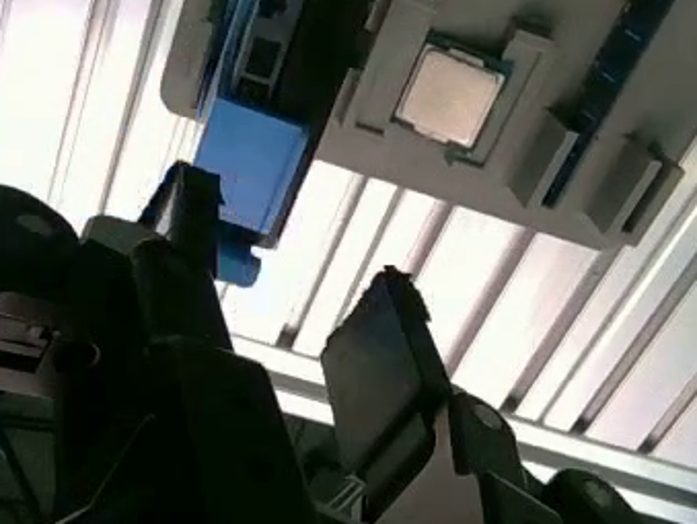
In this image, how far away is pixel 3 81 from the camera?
1.046 feet

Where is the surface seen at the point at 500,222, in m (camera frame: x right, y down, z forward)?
(0.065, -0.017, 0.372)

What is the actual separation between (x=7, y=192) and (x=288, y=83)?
81 millimetres

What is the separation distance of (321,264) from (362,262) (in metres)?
0.019

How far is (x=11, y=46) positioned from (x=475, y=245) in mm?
214

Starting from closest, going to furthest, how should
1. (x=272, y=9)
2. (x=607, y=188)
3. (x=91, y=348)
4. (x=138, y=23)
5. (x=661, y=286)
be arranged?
1. (x=91, y=348)
2. (x=272, y=9)
3. (x=138, y=23)
4. (x=607, y=188)
5. (x=661, y=286)

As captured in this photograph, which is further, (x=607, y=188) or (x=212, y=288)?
(x=607, y=188)

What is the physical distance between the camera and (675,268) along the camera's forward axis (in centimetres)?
39.2

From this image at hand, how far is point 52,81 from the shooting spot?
0.321m

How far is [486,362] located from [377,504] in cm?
29.3

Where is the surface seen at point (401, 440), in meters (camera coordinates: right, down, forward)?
(0.008, 0.027, 0.124)

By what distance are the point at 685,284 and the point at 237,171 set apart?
28.4cm

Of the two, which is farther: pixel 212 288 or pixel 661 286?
pixel 661 286

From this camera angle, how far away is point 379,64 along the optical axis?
31.5 centimetres

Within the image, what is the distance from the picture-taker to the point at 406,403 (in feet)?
0.408

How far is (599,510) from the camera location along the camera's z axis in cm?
11.4

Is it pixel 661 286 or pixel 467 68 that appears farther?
pixel 661 286

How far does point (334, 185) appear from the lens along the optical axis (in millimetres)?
356

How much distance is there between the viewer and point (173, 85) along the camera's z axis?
317 millimetres

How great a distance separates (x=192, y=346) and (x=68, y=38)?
0.260m

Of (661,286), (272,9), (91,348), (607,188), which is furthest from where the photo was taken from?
(661,286)

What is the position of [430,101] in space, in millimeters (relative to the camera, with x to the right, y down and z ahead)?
(30, -61, 324)

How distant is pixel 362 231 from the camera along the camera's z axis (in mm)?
367
